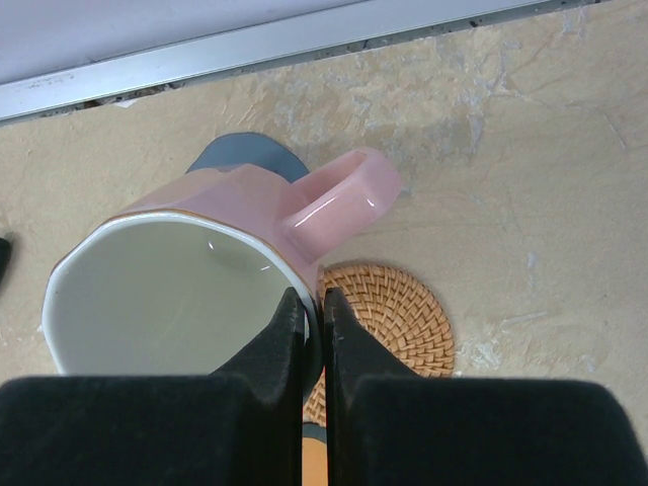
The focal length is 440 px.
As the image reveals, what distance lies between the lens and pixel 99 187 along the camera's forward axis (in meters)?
0.26

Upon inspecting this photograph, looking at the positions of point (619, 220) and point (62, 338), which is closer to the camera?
point (62, 338)

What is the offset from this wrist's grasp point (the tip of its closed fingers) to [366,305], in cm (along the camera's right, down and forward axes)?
(2.6, 1.7, 9.4)

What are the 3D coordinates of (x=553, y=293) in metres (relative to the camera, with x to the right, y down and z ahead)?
(0.126, 0.028, 0.241)

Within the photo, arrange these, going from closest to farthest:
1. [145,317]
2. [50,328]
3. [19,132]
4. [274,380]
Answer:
[274,380] < [50,328] < [145,317] < [19,132]

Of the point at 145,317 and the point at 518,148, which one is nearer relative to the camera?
the point at 145,317

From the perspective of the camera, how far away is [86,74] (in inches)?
10.11

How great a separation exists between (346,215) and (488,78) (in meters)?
0.16

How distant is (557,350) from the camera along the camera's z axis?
0.24m

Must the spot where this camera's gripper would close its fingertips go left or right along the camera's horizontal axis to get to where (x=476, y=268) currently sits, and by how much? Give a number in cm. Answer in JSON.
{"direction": "right", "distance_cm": 8.7}

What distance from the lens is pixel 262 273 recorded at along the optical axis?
179 mm

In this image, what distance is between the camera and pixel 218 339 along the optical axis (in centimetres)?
16.6

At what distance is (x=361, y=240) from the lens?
246 millimetres

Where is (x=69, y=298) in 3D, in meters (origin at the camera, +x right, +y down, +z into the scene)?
(-0.076, 0.016, 0.129)

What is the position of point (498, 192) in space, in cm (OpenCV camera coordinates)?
(9.5, -2.7, 24.0)

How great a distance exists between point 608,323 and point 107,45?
0.32 metres

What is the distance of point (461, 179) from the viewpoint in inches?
9.50

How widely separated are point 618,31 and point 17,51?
330mm

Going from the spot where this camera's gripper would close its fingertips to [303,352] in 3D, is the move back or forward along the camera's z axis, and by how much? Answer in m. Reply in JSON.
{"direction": "back", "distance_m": 0.060}

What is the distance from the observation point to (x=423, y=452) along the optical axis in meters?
0.03

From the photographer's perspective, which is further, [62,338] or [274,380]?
[62,338]

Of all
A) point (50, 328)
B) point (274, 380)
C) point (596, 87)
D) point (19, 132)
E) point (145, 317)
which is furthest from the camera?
point (19, 132)

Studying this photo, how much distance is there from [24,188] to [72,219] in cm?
3.5

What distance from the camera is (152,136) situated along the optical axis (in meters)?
0.25

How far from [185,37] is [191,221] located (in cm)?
18.9

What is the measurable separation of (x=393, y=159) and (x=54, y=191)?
0.20 metres

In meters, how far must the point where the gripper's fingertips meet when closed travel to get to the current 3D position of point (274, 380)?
0.08
